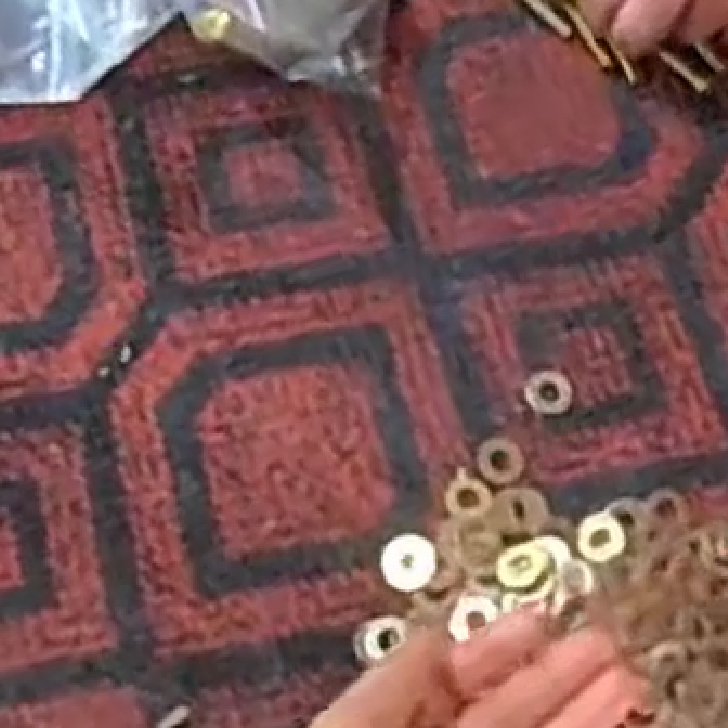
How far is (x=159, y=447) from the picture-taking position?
20.66 inches

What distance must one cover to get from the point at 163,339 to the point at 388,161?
0.379 ft

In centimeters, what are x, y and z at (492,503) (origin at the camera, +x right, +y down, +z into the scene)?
(4.6, 5.0, 52.4)

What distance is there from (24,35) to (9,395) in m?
0.135

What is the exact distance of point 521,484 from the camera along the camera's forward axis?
528 millimetres

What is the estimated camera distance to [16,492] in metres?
0.516

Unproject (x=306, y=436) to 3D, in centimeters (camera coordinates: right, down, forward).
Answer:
(-2.1, 2.6, 53.1)

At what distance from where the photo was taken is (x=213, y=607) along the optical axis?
19.94 inches

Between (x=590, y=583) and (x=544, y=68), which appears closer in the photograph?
(x=590, y=583)

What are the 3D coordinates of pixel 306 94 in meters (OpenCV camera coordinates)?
(-0.023, -0.110, 0.581)

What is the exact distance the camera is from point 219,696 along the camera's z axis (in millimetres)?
497

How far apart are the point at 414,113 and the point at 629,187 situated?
0.091m

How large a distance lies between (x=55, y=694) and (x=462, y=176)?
24.6 centimetres

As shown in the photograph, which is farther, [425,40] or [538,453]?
[425,40]

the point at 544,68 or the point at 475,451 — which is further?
the point at 544,68

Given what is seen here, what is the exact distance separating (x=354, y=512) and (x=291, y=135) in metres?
0.157

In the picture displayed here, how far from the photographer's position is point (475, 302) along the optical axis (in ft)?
1.813

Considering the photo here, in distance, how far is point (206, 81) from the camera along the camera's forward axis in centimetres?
58.3

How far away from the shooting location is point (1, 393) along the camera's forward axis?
53.0 cm

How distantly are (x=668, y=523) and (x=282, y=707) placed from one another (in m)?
0.150

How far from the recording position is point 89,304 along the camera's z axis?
543 millimetres
